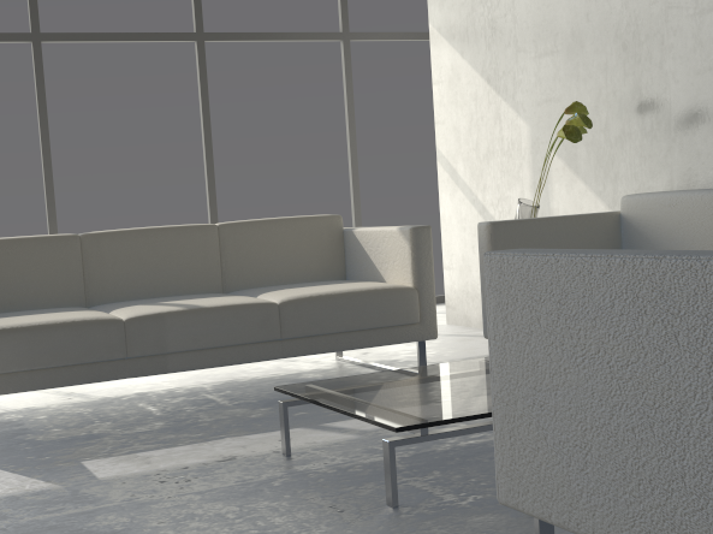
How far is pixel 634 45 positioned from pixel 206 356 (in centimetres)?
216

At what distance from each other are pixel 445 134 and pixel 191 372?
199 centimetres

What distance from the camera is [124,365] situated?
11.8 feet

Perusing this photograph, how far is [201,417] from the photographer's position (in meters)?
3.61

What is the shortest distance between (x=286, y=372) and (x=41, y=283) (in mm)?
1106

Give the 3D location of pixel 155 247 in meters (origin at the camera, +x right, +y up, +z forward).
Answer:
(-0.80, 0.08, 4.22)

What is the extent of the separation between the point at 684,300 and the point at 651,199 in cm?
274

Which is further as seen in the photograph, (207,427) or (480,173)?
(480,173)

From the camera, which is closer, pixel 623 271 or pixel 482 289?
pixel 623 271

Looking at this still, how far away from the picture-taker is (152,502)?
8.43 feet

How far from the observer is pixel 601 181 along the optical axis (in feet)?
15.3

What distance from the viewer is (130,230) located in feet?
13.7

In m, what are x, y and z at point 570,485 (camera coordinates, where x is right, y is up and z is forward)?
(0.33, -0.34, 1.66)

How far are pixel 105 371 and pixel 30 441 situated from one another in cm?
34

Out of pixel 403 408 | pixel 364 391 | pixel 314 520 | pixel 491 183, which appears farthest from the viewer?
pixel 491 183

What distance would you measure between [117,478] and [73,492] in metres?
0.15

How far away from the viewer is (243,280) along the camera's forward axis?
440cm

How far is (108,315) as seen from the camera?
360 centimetres

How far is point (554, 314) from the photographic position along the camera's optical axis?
1.66 m

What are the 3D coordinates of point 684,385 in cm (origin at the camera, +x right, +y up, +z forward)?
(43, -16, 142)

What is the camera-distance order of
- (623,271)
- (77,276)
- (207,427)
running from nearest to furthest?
(623,271) < (207,427) < (77,276)

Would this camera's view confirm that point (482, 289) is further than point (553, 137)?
No

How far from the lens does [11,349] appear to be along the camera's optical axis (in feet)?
11.2
